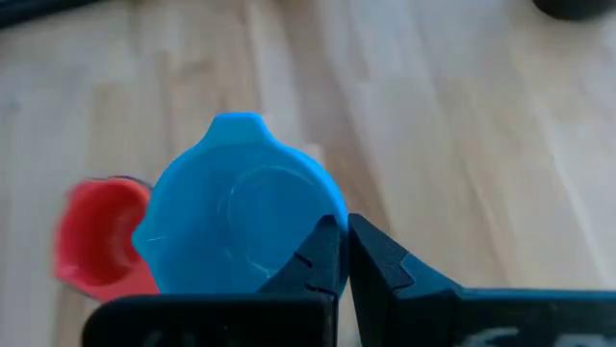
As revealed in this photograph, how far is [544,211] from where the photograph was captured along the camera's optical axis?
0.236 meters

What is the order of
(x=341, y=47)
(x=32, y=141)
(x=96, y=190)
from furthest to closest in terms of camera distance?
(x=32, y=141) → (x=341, y=47) → (x=96, y=190)

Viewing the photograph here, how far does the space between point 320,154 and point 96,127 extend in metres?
0.230

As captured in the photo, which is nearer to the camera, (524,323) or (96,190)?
(524,323)

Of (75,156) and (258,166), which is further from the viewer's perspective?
(75,156)

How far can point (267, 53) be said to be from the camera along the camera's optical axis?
30.4cm

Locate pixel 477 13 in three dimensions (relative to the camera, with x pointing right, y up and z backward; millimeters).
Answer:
(150, 147, -282)

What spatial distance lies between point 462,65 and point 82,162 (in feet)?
1.214

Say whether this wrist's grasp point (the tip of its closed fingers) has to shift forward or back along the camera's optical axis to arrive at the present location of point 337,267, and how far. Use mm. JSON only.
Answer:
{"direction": "back", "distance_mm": 41}

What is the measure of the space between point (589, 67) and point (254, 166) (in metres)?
0.298

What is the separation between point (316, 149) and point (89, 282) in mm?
195

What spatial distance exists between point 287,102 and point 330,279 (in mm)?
244

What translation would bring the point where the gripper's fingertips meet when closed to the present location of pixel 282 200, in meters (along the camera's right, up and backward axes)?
(-0.023, 0.008, -0.016)

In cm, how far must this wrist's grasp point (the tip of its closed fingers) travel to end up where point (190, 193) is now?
5.9

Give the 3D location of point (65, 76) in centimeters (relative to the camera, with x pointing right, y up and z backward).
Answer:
(-26.7, 10.6, -33.3)

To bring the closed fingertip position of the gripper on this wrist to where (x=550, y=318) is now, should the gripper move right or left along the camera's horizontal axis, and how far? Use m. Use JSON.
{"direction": "right", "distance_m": 0.016}

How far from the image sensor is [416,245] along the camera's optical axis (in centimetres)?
24.3

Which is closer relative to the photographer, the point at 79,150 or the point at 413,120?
the point at 413,120

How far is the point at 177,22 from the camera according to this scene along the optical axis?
1.079 ft

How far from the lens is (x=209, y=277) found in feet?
0.394

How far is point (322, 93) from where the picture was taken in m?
0.285

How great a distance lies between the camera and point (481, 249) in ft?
0.774

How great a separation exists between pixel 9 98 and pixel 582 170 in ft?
1.815

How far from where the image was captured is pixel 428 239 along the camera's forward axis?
0.243 m

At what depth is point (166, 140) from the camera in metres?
0.297

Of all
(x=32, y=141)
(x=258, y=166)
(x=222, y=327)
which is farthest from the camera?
(x=32, y=141)

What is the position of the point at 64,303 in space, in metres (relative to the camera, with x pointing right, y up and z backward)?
(-0.220, -0.113, -0.272)
